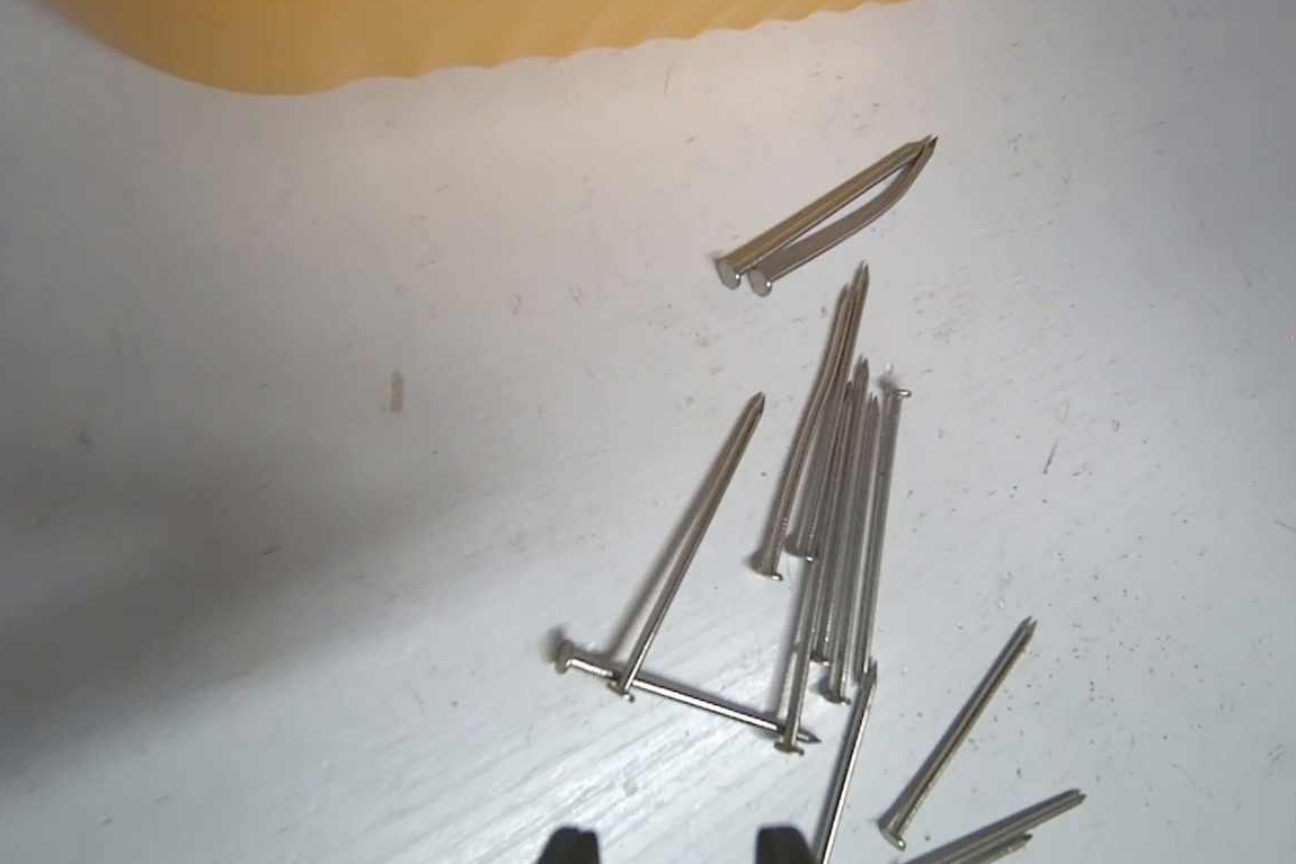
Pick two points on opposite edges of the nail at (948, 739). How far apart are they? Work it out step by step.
Physical size ≈ 7.2 cm
Opposite edges: (888, 838), (1023, 620)
Apparent size = √((1023 − 888)² + (838 − 620)²) = 256 px
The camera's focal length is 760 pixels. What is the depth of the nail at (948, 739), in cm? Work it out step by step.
Depth = focal length × physical size ÷ apparent size = 760 × 7.2 ÷ 256 = 21.4 cm
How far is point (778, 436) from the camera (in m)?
0.191
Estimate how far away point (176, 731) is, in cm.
13.6
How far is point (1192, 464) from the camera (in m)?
0.265
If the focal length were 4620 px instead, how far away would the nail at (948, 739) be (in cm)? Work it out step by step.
Depth = focal length × physical size ÷ apparent size = 4620 × 7.2 ÷ 256 = 129.9 cm
